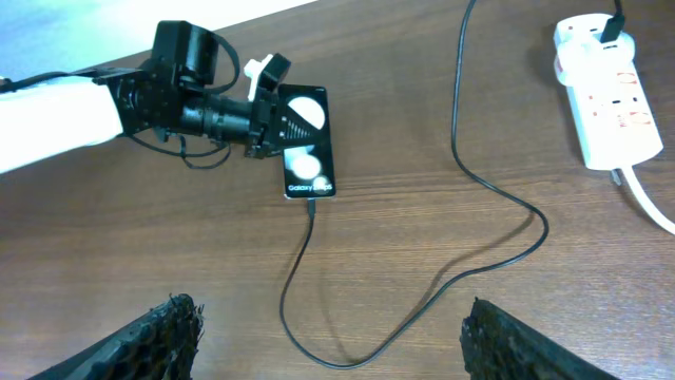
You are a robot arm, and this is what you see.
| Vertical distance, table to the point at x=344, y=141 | 0.000 m. |
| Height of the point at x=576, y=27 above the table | 0.030 m. |
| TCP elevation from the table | 0.326 m. |
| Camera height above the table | 0.422 m. |
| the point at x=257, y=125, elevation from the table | 0.125 m. |
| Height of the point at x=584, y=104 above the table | 0.025 m. |
